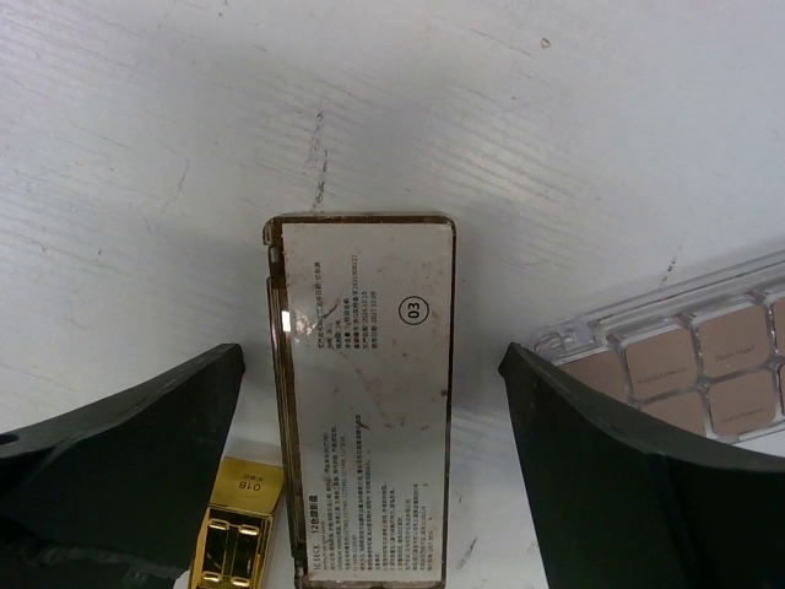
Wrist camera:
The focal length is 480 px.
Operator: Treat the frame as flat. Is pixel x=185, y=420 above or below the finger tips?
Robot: Below
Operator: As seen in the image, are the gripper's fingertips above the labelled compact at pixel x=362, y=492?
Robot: Yes
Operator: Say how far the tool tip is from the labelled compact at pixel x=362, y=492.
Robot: Roughly 4.4 centimetres
